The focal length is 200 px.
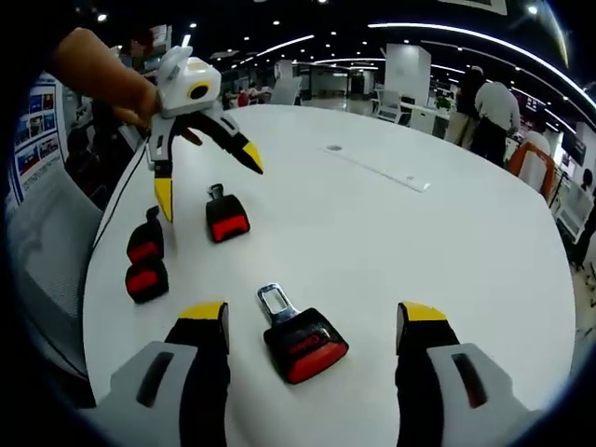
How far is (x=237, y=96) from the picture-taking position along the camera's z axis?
173.50 inches

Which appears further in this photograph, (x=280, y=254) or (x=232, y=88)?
(x=232, y=88)

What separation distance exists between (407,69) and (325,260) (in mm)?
5363

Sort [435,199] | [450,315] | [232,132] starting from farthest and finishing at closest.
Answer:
[435,199] → [232,132] → [450,315]

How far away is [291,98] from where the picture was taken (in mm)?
1385

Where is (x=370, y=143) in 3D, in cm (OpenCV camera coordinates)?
(20.6, -23.4, 56.2)

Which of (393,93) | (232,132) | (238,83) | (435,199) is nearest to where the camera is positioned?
(232,132)

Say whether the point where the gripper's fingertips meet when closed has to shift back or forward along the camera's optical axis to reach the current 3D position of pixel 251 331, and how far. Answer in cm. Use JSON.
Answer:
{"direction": "forward", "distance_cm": 2.5}

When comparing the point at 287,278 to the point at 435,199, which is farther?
the point at 435,199

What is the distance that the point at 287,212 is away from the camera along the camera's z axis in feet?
0.942

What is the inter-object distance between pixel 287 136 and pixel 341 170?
1.030 ft

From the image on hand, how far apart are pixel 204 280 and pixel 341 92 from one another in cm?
665.3

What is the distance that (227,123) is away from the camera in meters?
0.226

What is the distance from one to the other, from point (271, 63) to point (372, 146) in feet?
22.405

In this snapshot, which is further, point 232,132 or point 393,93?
point 393,93

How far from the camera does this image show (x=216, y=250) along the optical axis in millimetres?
228

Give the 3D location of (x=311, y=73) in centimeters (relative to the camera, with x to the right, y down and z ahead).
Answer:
(23.3, -467.8, 507.8)

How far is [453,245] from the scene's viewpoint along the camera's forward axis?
0.223 metres

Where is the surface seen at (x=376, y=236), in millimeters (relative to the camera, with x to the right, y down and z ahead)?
(95, 22, 245)

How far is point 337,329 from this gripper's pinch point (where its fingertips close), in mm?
51

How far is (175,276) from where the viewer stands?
0.629 feet

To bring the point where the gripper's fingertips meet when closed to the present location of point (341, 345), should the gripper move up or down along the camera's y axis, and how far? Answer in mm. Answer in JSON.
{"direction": "down", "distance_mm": 29}

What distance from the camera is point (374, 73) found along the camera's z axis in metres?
4.586

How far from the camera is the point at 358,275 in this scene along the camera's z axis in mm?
199

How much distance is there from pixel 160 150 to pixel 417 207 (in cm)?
38.4

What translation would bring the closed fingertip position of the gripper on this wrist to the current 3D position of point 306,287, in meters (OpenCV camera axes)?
(-0.001, 0.007, 0.064)

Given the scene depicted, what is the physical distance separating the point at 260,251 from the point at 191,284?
91 mm
